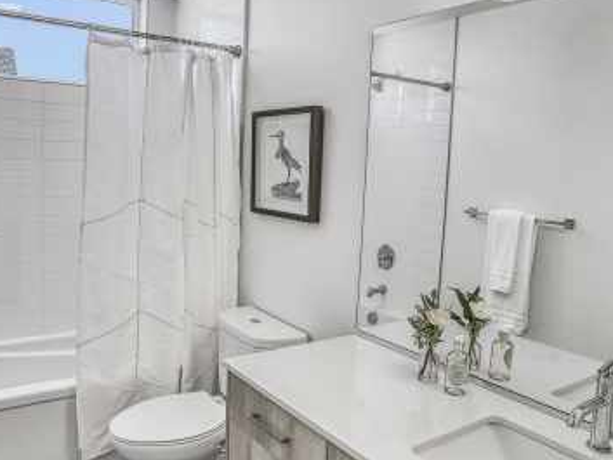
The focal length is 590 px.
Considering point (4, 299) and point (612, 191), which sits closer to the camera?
point (612, 191)

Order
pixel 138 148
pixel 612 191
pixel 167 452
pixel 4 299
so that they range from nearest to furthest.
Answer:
pixel 612 191 < pixel 167 452 < pixel 138 148 < pixel 4 299

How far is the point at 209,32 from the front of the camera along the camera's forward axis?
3.09 metres

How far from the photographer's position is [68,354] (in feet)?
10.7

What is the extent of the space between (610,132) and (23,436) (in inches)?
95.0

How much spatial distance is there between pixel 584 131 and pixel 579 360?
0.57 meters

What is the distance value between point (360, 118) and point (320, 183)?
0.32 m

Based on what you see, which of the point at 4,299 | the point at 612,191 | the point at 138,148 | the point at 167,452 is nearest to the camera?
the point at 612,191

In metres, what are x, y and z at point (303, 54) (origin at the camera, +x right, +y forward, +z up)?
(-0.02, 2.44, 0.72)

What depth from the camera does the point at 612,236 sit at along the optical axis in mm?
1432

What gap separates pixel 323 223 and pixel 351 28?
29.0 inches

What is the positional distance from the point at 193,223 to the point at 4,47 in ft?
5.08

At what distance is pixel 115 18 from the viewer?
350 cm

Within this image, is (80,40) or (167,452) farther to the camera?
(80,40)

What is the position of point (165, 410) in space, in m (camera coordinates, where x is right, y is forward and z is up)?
(-0.57, 2.30, -0.73)

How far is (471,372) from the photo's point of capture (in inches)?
68.6

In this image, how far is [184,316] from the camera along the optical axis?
2.67 metres

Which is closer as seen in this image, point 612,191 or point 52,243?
point 612,191

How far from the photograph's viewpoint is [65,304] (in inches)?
132

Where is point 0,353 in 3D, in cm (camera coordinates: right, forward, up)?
(-170, 313, -68)

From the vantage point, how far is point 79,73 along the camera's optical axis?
335cm

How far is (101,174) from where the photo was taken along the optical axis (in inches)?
96.6

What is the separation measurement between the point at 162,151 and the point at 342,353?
123 centimetres
